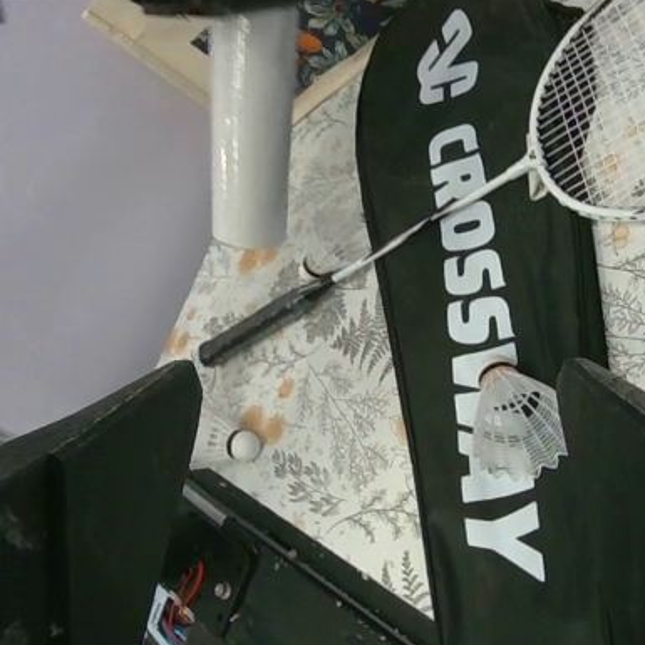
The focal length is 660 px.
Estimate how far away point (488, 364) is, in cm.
44.9
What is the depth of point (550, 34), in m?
0.528
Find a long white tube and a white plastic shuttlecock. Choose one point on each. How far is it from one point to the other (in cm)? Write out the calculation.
Long white tube: at (253, 47), depth ~ 48.1 cm
White plastic shuttlecock: at (518, 436), depth ~ 40.6 cm
Offset in the image plane ~ 32.3 cm
Depth offset = 48.1 - 40.6 = 7.5 cm
Total distance = sqrt(offset in the image plane**2 + depth offset**2) = sqrt(32.3**2 + 7.5**2) = 33.2 cm
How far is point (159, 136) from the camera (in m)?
0.860
